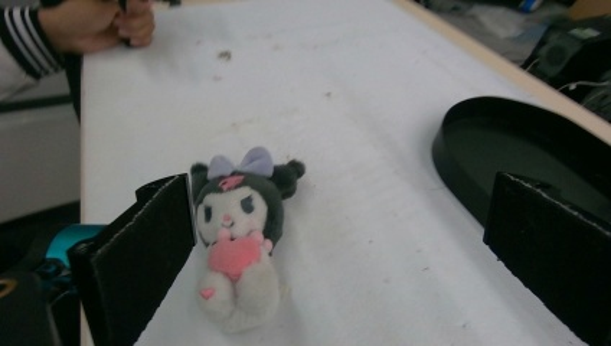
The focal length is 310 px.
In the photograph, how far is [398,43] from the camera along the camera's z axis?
494 mm

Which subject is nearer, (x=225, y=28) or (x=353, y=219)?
(x=353, y=219)

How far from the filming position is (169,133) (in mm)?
324

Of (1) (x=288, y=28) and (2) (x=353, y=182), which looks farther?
(1) (x=288, y=28)

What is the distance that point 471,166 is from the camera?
0.32 m

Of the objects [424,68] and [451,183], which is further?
[424,68]

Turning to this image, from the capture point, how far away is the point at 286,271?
0.23 m

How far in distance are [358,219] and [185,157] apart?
0.567 feet

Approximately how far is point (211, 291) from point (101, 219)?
133mm

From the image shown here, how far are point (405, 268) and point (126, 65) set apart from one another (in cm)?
41.6

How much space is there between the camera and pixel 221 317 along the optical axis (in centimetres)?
18.1

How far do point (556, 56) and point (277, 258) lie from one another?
157.6 cm

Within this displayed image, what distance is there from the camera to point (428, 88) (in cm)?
40.5

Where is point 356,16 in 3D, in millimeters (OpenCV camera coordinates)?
(94, -284, 568)

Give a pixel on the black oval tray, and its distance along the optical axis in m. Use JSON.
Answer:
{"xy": [519, 154], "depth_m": 0.330}

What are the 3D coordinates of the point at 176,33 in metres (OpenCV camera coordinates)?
(-0.199, -0.215, 0.483)

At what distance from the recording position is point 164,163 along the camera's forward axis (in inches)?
11.61

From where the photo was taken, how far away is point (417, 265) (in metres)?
0.24
